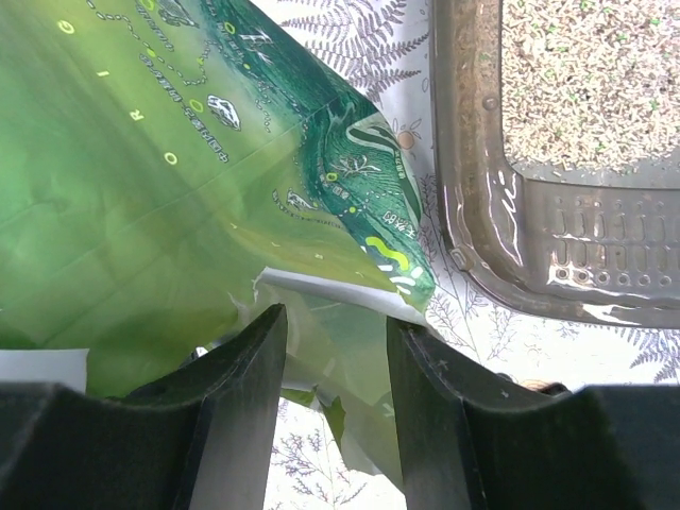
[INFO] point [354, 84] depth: 30.0 cm
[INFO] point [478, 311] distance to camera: 30.1 cm
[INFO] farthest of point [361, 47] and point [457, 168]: point [361, 47]
